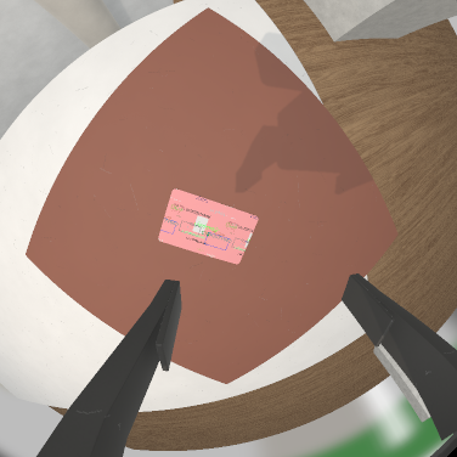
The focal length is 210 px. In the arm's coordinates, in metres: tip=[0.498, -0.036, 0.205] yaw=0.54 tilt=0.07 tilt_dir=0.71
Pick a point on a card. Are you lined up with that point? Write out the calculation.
Card: pixel (207, 226)
Going straight down, the gripper lands at: (233, 220)
Offset right in the picture: about -0.024 m
Offset up in the picture: about -0.005 m
Picture right, in the arm's axes = (cos(yaw), sin(yaw)) = (cos(0.54), sin(0.54)) = (0.858, 0.514)
Picture up, in the arm's axes = (-sin(yaw), cos(yaw)) = (-0.514, 0.858)
Move = offset right * picture right + offset up * picture up = -0.024 * (0.858, 0.514) + (-0.005) * (-0.514, 0.858) = (-0.018, -0.017) m
New position = tip + move = (0.498, -0.036) + (-0.018, -0.017) = (0.480, -0.053) m
Length of the move = sqrt((-0.018)^2 + (-0.017)^2) = 0.025 m
Lined up (within 0.02 m)? 0.025 >= 0.02, so no
